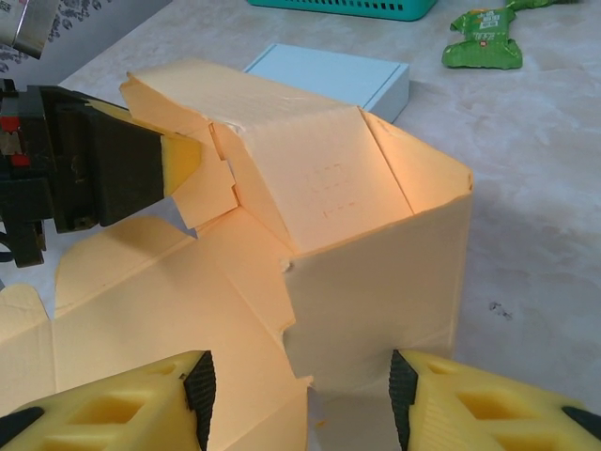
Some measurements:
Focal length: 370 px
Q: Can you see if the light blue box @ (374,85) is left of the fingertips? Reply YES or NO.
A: NO
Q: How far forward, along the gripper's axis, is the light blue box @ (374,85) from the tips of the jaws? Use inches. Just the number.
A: 10.0
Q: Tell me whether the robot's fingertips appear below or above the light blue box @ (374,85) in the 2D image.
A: below
